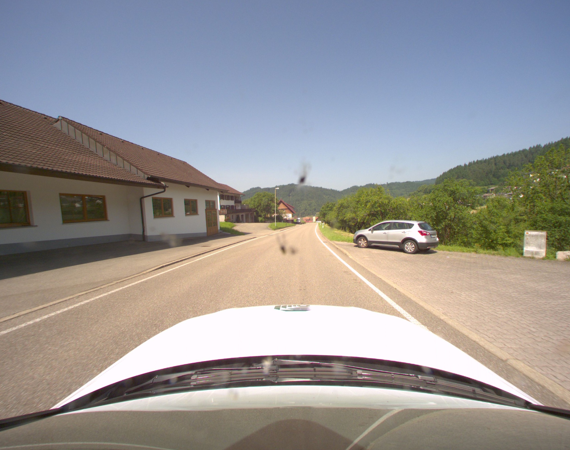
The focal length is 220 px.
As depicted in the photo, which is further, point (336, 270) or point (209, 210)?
point (209, 210)

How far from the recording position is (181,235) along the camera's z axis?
1881 cm

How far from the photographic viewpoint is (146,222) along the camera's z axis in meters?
14.8

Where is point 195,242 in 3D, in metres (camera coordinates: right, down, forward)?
(-6.87, 1.35, 17.05)

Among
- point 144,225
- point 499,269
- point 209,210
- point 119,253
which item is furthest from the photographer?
point 209,210

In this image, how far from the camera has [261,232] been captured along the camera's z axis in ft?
109

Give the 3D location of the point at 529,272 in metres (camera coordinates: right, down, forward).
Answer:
(7.27, 1.41, 6.37)

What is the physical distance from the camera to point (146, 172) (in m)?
13.9

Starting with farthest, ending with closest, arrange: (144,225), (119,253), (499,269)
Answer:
1. (144,225)
2. (119,253)
3. (499,269)

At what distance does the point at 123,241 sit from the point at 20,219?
16.3 feet

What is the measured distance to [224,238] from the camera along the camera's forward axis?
20747 millimetres

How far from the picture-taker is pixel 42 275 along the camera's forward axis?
666cm

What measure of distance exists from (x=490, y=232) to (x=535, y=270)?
16063 mm

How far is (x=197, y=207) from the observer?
21.8 m

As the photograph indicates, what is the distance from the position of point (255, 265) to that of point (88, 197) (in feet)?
36.6

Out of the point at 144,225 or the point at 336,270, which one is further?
the point at 144,225

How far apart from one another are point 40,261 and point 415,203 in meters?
31.9

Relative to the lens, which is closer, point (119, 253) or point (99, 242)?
point (119, 253)

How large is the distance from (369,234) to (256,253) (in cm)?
619

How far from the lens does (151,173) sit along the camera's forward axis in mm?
14175

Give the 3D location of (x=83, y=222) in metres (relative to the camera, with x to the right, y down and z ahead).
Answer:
(-10.82, -0.16, 11.95)

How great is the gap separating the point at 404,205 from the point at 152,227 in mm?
23478

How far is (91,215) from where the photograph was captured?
514 inches
